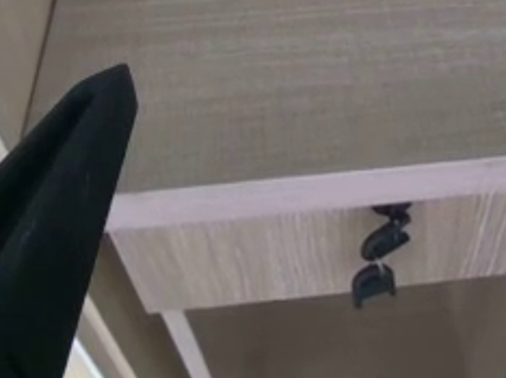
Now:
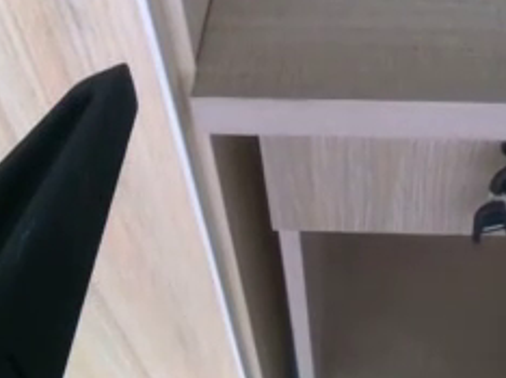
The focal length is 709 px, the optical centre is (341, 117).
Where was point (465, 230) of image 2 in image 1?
[349, 290]
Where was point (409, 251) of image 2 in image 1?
hidden
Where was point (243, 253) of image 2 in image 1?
[124, 337]
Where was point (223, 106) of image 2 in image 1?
hidden
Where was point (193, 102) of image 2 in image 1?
hidden
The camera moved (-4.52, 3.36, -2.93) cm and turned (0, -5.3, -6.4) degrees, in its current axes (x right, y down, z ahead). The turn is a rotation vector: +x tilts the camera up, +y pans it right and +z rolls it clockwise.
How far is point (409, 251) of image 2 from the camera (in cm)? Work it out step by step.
In image 1: hidden, so can't triangulate
Depth ≈ 93.9 cm
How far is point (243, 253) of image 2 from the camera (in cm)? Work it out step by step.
In image 1: (124, 337)
Lens distortion: small
Without the rotation = (124, 337) rotated by (0, 5.3, 6.4) degrees = (171, 310)
Parallax in x = 171 - 243 = -72 px
Pixels from centre = 171 - 341 = -170 px
Depth = (focal length × move right - pixels from centre × move ahead) / parallax = (709 × (-4.52) - (-170) × (-2.93)) / (-72) = (-3204.68 - 498.1) / (-72) = -3702.78 / (-72) = 51.4 cm
